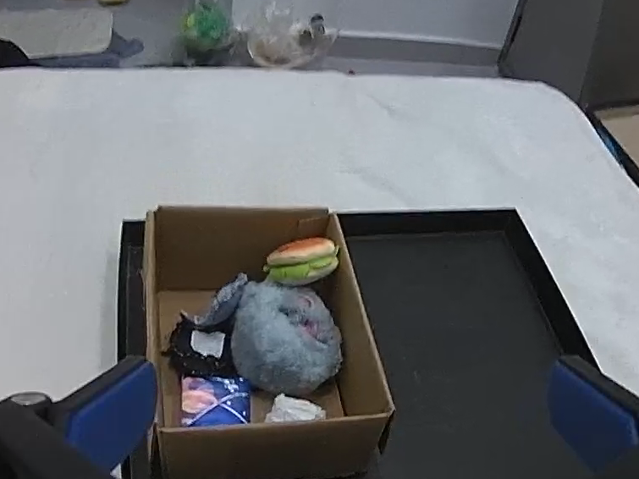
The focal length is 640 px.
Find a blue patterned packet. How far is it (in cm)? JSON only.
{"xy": [217, 399], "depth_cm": 43.7}
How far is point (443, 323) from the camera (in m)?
0.58
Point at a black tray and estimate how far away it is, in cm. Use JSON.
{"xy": [447, 293], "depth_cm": 61.1}
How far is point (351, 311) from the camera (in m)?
0.47
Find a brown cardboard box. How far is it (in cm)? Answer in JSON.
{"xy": [269, 437], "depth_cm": 36.5}
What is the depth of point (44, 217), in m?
0.59
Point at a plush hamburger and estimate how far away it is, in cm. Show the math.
Location: (304, 261)
Opposite edges: (266, 261), (338, 261)
Span in pixels = 338 − 266 = 72 px
Physical span ≈ 5.7 cm
Depth = focal length × physical span ÷ span in pixels = 640 × 5.7 ÷ 72 = 50.7 cm
